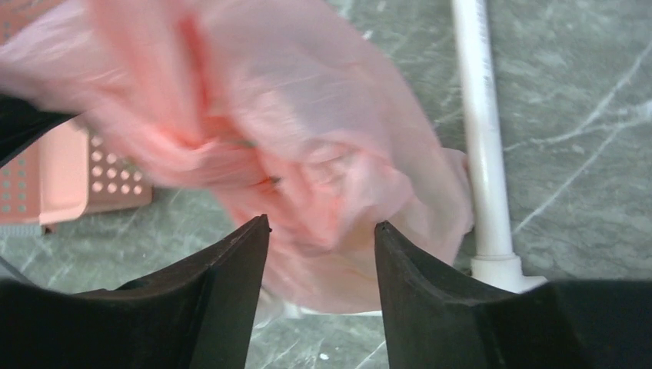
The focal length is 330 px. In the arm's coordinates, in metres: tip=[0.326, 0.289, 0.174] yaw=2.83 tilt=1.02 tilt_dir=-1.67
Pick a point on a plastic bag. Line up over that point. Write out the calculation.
Plastic bag: pixel (238, 92)
Spot straight below the gripper: (319, 224)
Error right in the picture ≈ -0.021 m
Error up in the picture ≈ 0.052 m
Picture right, in the arm's axes = (cos(yaw), sin(yaw)) = (cos(2.83), sin(2.83)) = (-0.952, 0.307)
Picture up, in the arm's axes = (-sin(yaw), cos(yaw)) = (-0.307, -0.952)
Move = error right · picture right + error up · picture up = -0.021 · (-0.952, 0.307) + 0.052 · (-0.307, -0.952) = (0.004, -0.056) m
Target = tip + move = (0.326, 0.289) + (0.004, -0.056) = (0.330, 0.233) m
Length of the move = √(0.004² + (-0.056)²) = 0.056 m
Lined up already (within 0.02 m)? 0.056 ≥ 0.02, so no
